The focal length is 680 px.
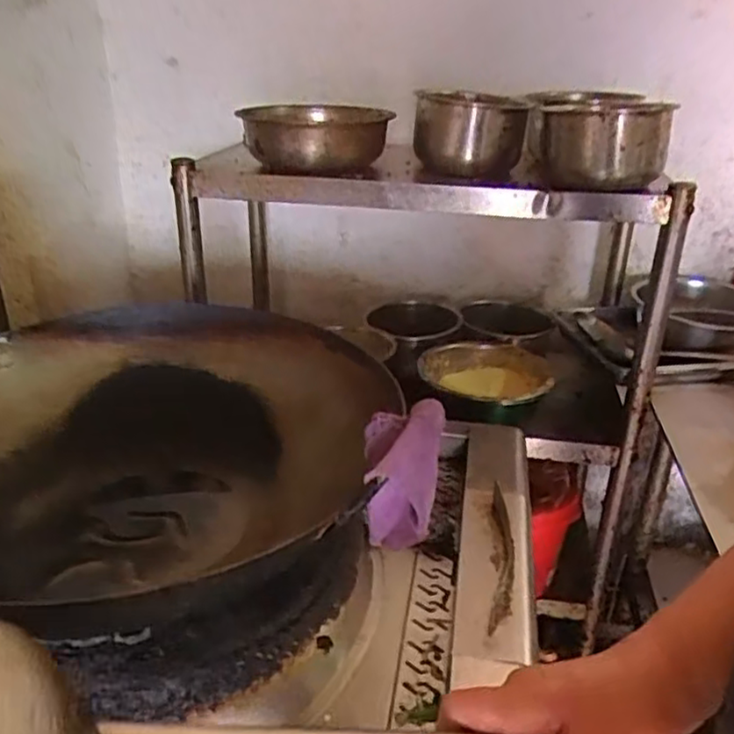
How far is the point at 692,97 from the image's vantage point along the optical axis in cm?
121.8

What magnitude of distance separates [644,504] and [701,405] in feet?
1.493

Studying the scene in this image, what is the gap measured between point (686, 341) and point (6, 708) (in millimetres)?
1195

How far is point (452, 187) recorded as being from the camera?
3.331ft

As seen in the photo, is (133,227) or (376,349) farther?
(133,227)

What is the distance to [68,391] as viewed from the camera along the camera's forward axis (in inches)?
34.14

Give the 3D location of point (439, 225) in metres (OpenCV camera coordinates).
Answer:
(0.148, -0.290, 1.394)

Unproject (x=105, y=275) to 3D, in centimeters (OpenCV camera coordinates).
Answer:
(-54.5, -19.1, 142.4)

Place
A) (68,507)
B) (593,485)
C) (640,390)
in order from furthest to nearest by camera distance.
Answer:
(593,485), (640,390), (68,507)

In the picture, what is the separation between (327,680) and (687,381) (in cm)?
80.9

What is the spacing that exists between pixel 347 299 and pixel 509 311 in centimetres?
37.2

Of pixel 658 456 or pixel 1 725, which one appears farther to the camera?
pixel 658 456

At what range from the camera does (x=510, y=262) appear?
4.973 feet

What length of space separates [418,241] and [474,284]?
201 millimetres

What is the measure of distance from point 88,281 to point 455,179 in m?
0.777

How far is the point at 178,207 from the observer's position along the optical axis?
104.5 cm

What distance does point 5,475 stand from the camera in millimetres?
751

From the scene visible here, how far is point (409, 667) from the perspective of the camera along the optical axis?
663mm

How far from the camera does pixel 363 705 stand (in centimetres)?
62.6

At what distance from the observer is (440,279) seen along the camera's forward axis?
153.0 cm

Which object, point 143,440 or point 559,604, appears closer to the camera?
point 143,440

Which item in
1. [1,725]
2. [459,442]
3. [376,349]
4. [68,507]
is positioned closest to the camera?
[1,725]

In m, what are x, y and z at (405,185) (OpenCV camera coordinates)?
(0.057, -0.271, 1.021)
